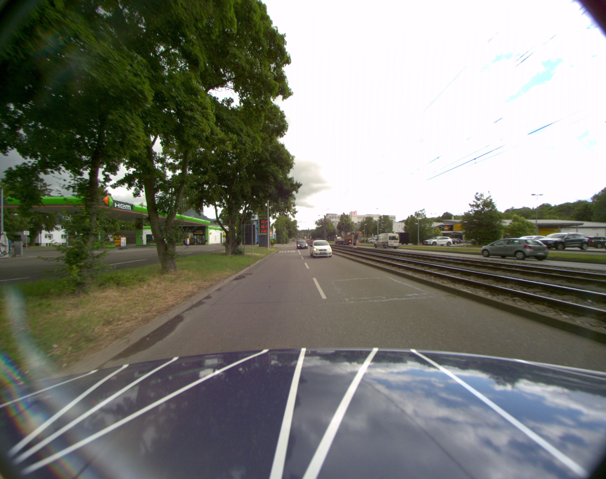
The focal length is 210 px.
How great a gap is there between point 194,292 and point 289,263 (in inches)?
374

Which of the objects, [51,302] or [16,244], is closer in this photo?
[51,302]

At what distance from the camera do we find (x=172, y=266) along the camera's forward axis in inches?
306

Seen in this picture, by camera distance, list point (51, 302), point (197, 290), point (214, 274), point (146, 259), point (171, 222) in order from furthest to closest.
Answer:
point (146, 259)
point (214, 274)
point (171, 222)
point (197, 290)
point (51, 302)

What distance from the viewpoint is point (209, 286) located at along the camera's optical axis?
7280 mm

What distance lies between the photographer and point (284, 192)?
54.6 feet

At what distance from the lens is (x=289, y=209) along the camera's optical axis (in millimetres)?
33508

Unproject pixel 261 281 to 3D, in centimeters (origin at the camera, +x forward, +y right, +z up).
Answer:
(903, -182, -166)

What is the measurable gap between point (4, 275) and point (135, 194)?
18.5 feet

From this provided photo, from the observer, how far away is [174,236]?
7.76 m

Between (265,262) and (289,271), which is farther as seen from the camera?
(265,262)

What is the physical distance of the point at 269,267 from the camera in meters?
13.3

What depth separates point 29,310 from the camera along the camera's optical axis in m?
4.06

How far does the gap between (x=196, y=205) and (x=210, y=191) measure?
5.20ft

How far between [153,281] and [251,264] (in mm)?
6451

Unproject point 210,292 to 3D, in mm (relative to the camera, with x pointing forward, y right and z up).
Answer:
(6719, -2949, -1580)

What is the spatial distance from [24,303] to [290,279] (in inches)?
278

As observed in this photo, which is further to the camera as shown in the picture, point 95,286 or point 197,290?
point 197,290

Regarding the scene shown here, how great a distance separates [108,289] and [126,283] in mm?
519

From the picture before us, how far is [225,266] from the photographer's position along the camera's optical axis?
10983 mm

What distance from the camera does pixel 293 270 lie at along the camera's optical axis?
11.6 m

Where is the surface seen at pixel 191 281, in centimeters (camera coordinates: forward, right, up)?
(746, -397, -140)

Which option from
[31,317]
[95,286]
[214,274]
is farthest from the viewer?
[214,274]
